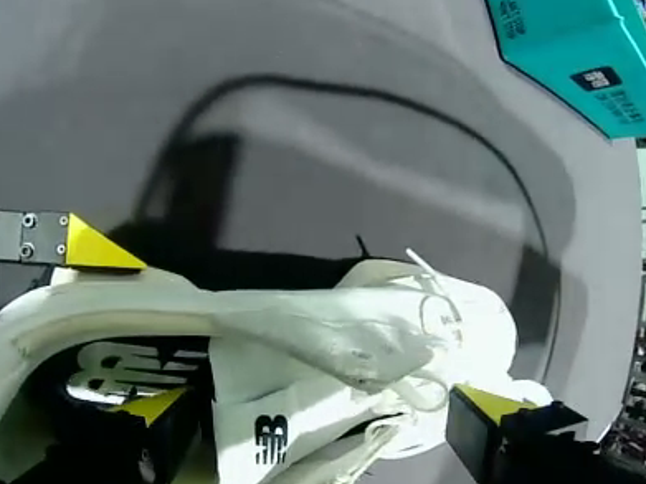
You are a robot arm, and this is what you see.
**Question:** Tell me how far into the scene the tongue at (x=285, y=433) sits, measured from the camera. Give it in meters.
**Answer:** 0.095 meters

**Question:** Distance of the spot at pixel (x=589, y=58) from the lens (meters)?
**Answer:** 0.240 meters

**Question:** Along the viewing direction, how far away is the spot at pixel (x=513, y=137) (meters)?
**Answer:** 0.291 meters

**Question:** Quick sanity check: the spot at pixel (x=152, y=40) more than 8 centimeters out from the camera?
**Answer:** Yes

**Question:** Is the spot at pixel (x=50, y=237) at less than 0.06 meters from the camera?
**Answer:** No

